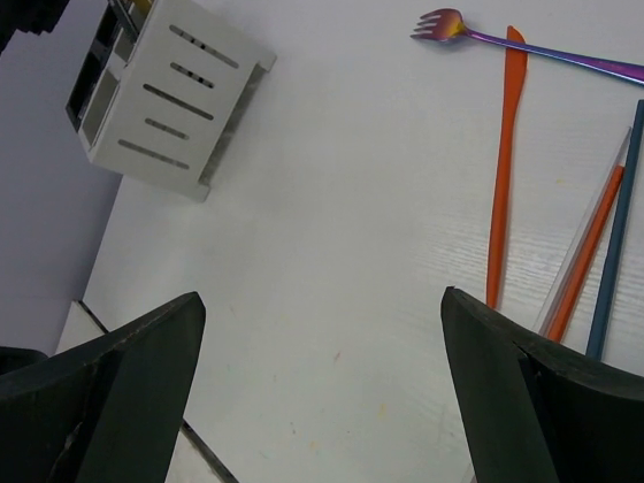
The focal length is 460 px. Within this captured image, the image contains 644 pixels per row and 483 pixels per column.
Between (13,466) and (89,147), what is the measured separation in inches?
18.36

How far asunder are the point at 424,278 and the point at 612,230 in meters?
0.113

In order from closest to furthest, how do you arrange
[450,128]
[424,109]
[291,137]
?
[450,128] → [424,109] → [291,137]

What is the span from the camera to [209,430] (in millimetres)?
426

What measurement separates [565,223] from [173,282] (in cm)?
44.2

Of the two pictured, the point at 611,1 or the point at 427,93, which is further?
the point at 427,93

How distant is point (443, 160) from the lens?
308 mm

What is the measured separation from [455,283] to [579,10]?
0.178 m

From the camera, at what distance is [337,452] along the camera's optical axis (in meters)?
0.314

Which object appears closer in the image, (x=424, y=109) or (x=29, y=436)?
(x=29, y=436)

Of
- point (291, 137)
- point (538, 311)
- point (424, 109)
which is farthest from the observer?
point (291, 137)

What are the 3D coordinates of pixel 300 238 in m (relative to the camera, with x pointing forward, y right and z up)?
(0.397, -0.018, 0.002)

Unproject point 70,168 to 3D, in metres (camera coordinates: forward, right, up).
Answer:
(0.753, -0.411, 0.119)

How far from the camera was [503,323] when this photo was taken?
0.108 m

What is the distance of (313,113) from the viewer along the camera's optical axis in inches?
16.85

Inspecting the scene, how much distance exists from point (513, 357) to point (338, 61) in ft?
1.253

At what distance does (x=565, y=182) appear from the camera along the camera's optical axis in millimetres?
245

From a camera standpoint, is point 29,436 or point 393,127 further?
point 393,127

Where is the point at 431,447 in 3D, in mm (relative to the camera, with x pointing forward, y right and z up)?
(265, 65, -122)

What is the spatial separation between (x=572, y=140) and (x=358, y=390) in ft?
0.679

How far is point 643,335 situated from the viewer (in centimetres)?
20.2

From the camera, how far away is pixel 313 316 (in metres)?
0.363

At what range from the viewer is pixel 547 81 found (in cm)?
26.6
